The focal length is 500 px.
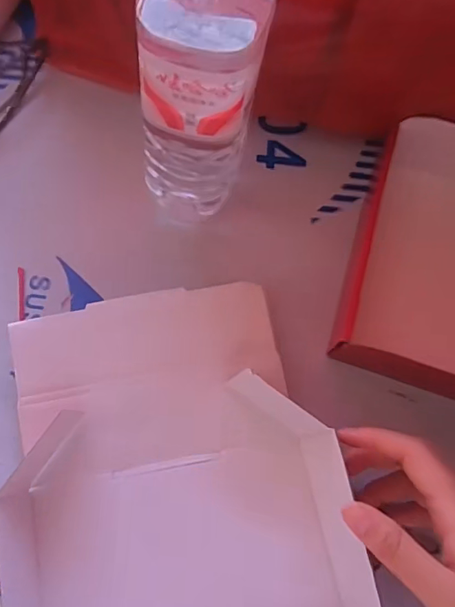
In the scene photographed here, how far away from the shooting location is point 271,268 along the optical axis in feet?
1.203

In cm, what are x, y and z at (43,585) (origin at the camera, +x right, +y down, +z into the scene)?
(-10.6, 16.1, 27.5)

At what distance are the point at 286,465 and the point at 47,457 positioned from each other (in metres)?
0.148

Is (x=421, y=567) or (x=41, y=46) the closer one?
(x=421, y=567)

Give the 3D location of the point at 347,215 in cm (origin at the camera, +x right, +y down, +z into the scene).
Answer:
(8.7, -6.7, 38.9)

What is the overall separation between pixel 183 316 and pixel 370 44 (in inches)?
8.02

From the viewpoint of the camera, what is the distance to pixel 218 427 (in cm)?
32.2

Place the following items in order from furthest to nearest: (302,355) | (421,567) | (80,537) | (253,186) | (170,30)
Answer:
(253,186) → (302,355) → (80,537) → (421,567) → (170,30)

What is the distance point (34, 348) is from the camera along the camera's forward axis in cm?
29.9

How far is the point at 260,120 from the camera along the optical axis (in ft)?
1.364

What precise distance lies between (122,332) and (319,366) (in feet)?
0.436

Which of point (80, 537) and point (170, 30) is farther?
point (80, 537)

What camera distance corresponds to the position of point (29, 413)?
0.296m

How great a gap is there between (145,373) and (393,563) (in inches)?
6.61

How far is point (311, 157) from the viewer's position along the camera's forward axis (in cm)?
40.7

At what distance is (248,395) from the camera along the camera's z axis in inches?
12.69

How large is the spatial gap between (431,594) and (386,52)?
29.7cm

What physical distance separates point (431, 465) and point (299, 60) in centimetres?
29.1

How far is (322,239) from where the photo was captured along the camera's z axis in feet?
1.246

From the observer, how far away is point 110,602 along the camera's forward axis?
28.9cm

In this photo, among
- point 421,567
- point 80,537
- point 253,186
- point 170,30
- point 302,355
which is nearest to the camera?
point 170,30

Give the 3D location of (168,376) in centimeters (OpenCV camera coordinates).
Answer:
(-4.0, 4.7, 32.3)

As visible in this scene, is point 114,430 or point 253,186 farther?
point 253,186
